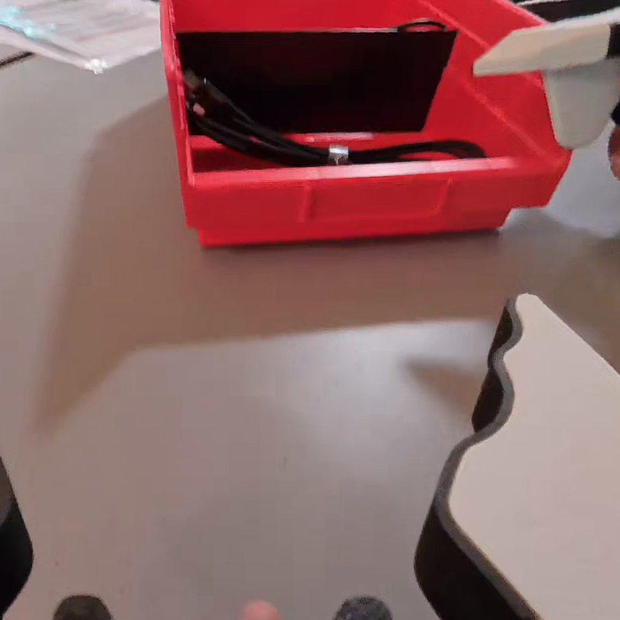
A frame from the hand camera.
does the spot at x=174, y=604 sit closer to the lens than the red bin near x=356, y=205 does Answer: Yes.
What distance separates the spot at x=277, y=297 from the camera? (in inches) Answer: 11.5 inches, roughly.
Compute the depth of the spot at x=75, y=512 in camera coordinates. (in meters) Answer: The camera is 0.190 meters from the spot at x=75, y=512.
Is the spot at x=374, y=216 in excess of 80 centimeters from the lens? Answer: No.
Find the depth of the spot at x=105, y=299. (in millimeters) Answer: It's roughly 276 millimeters from the lens.
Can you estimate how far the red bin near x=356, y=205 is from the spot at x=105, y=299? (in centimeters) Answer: approx 14.3 centimeters
